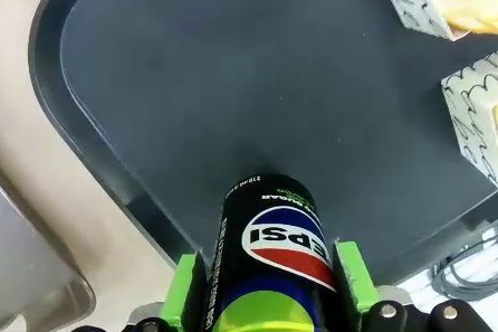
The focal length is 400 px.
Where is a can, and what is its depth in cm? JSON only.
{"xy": [273, 329], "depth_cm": 9.7}
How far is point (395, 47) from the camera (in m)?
0.20
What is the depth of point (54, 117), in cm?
20.9
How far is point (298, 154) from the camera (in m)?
0.23
